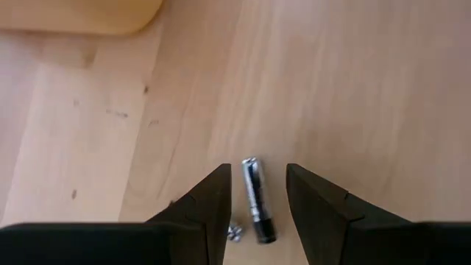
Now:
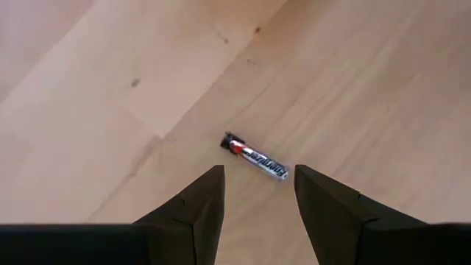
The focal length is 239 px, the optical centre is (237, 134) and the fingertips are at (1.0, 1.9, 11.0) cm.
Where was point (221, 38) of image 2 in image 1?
[120, 114]
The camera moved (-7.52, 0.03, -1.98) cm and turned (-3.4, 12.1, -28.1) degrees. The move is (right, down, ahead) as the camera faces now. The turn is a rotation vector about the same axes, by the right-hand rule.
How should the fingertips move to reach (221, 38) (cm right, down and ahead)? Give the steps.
Match in image 1: (120, 114)
Lens distortion: small
Corrected for the turn = (120, 114) rotated by (3.4, -12.1, 28.1) degrees = (81, 22)
Disparity in x = 81 - 221 = -140 px
Pixels from centre = 81 - 237 = -156 px
Depth = (focal length * move right - pixels from centre * move ahead) / disparity = (239 * (-7.52) - (-156) * (-1.98)) / (-140) = (-1797.28 - 308.88) / (-140) = -2106.16 / (-140) = 15.0 cm
Right of the camera = (x - centre x) * depth / focal length = (221 - 237) * 15.0 / 239 = -1.0 cm
Down from the camera = (y - centre y) * depth / focal length = (38 - 134) * 15.0 / 239 = -6.0 cm
From the fingertips = (right, down, depth) - fingertips = (-1.0, -6.0, 15.0) - (1.0, 1.9, 11.0) = (-2.0, -7.9, 4.0) cm
Between the fingers? no
